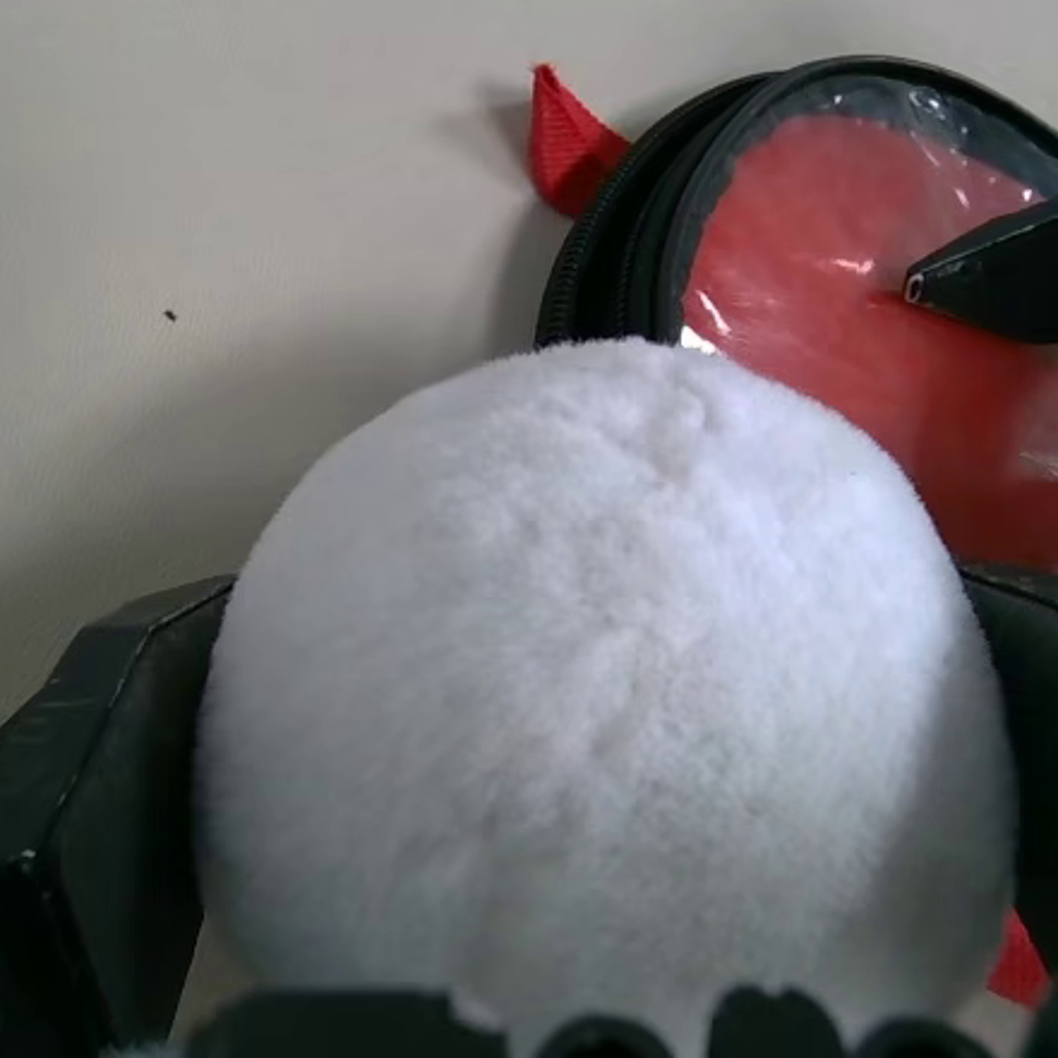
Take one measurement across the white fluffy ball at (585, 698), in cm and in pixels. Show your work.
Real span ≈ 6.6 cm
Edges: (205, 698), (999, 698)
Span in pixels = 999 - 205 = 794 px
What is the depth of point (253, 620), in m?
0.078
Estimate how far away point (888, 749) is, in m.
0.071
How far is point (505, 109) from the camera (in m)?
0.175
